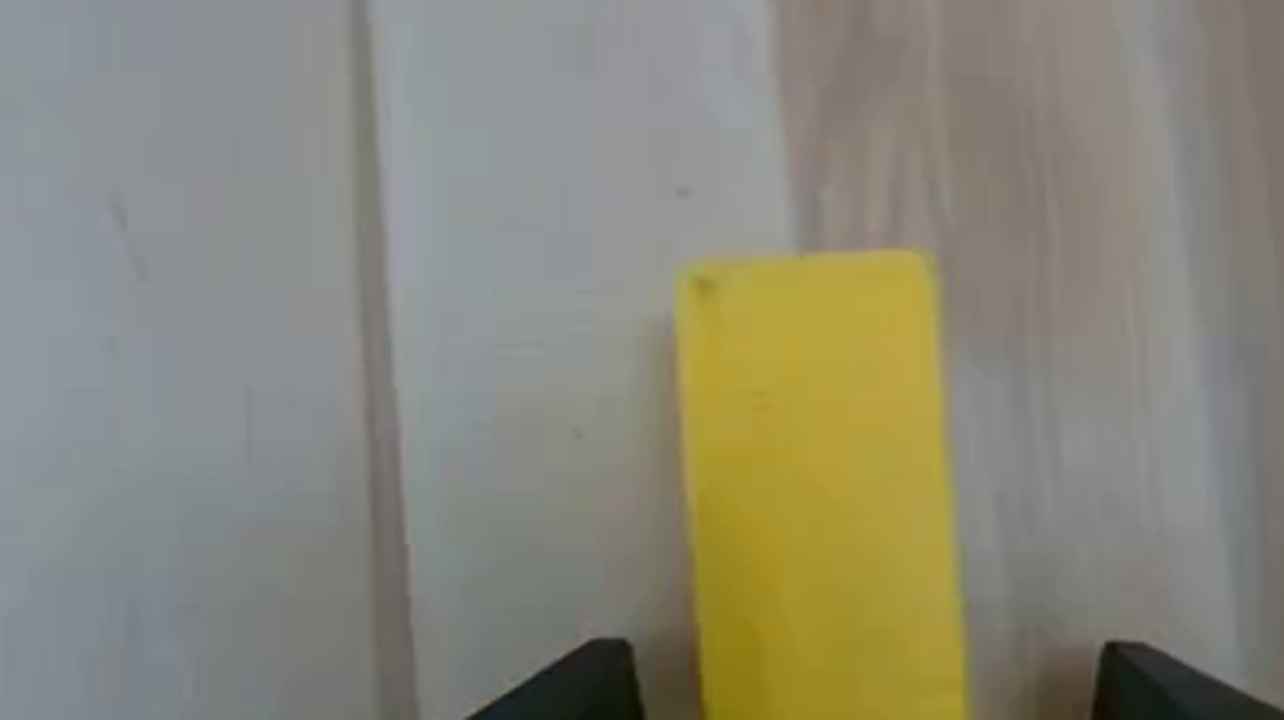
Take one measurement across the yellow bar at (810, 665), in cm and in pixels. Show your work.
Actual span ≈ 2.3 cm
Edge pixels: (701, 674), (964, 654)
Span in the image = √((964 − 701)² + (674 − 654)²) = 264 px
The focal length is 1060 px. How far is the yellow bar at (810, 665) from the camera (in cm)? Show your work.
Depth = focal length × actual span ÷ span in the image = 1060 × 2.3 ÷ 264 = 9.2 cm
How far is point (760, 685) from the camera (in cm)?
9.2
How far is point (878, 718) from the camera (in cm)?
9.3
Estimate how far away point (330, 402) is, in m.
0.10
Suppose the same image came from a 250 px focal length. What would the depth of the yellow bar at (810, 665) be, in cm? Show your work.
Depth = focal length × actual span ÷ span in the image = 250 × 2.3 ÷ 264 = 2.2 cm
